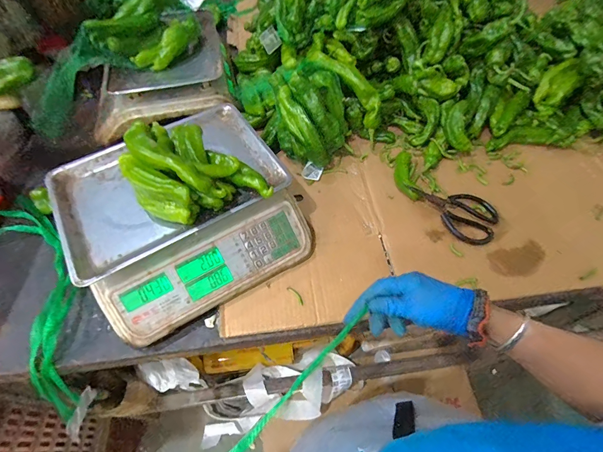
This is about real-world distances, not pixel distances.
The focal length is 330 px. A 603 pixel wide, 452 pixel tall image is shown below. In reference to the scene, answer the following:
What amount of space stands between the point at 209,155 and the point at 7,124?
54.6 centimetres

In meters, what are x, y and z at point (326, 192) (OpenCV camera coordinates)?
(0.049, -0.068, 0.660)

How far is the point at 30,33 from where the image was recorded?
0.74 metres

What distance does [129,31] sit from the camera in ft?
2.30

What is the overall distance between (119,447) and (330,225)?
107.7 cm

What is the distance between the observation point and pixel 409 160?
66.5 centimetres

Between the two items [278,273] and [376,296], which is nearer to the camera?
[376,296]

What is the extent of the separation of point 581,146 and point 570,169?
0.06 m

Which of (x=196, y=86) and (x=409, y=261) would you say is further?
(x=196, y=86)

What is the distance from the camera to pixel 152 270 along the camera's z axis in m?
0.48

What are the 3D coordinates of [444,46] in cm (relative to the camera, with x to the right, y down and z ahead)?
(29.3, -36.8, 67.3)

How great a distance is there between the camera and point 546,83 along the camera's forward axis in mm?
689

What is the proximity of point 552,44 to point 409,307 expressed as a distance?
72.1cm

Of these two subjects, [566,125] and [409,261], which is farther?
[566,125]

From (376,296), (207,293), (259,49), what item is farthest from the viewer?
(259,49)

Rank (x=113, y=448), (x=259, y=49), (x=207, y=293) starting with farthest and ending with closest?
1. (x=113, y=448)
2. (x=259, y=49)
3. (x=207, y=293)

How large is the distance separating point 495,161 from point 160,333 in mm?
712

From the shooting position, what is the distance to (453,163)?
2.227 ft

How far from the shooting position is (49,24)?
767mm

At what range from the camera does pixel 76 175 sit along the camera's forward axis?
55.1 centimetres

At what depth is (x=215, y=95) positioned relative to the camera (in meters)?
0.70

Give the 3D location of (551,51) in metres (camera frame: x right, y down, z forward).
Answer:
(0.538, -0.376, 0.710)

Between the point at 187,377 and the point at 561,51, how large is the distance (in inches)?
48.44
